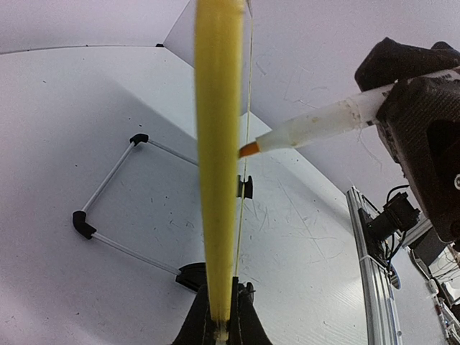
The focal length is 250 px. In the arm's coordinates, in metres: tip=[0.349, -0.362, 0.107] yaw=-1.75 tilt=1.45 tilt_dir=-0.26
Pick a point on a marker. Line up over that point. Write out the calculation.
Marker: pixel (353, 113)
Going straight down, the gripper lands at: (224, 292)
Gap right in the picture ≈ -0.011 m, after correcting for the viewing angle (in raw pixels, the point is right of the landing spot)
Gap up in the picture ≈ 0.008 m
Picture right, in the arm's axes = (cos(yaw), sin(yaw)) = (cos(-1.75), sin(-1.75)) = (-0.178, -0.984)
Picture up, in the arm's axes = (-sin(yaw), cos(yaw)) = (0.984, -0.178)
Move = gap right × picture right + gap up × picture up = -0.011 × (-0.178, -0.984) + 0.008 × (0.984, -0.178) = (0.010, 0.009) m
Goal = tip + move = (0.349, -0.362) + (0.010, 0.009) = (0.359, -0.353) m
Distance to move = √(0.010² + 0.009²) = 0.013 m
Lined up already (within 0.02 m)? 0.013 < 0.02, so yes
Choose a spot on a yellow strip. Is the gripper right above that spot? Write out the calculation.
Yellow strip: pixel (219, 17)
Going straight down, the gripper lands at: (224, 292)
Gap right in the picture ≈ -0.053 m
Gap up in the picture ≈ -0.013 m, after correcting for the viewing angle (in raw pixels, the point is above the landing spot)
Picture right, in the arm's axes = (cos(yaw), sin(yaw)) = (cos(-1.75), sin(-1.75)) = (-0.178, -0.984)
Picture up, in the arm's axes = (-sin(yaw), cos(yaw)) = (0.984, -0.178)
Move = gap right × picture right + gap up × picture up = -0.053 × (-0.178, -0.984) + (-0.013) × (0.984, -0.178) = (-0.003, 0.054) m
Goal = tip + move = (0.349, -0.362) + (-0.003, 0.054) = (0.346, -0.308) m
Distance to move = √((-0.003)² + 0.054²) = 0.054 m
Lined up (within 0.02 m)? 0.054 ≥ 0.02, so no
